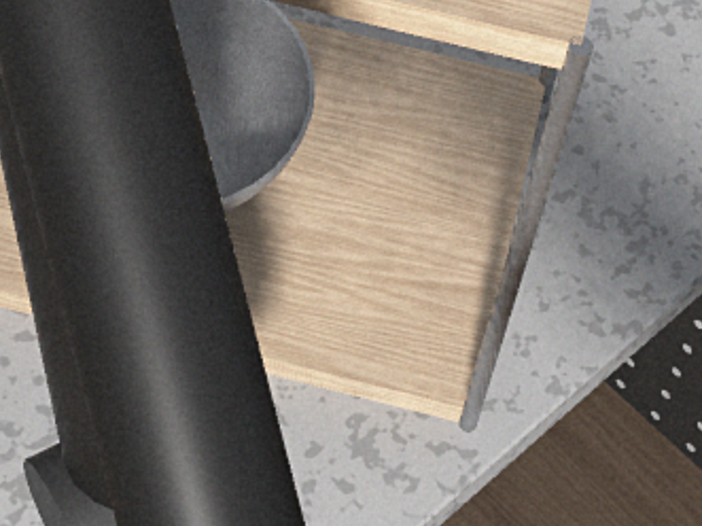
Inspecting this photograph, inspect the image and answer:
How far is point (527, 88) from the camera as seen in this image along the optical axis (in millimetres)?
1138

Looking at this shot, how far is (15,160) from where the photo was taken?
0.64m

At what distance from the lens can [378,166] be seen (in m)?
1.10

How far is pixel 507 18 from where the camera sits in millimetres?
758

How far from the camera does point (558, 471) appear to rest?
1996mm

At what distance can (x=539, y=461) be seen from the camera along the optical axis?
2000mm

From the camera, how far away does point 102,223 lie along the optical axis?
0.50 meters

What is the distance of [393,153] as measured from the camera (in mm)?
1106
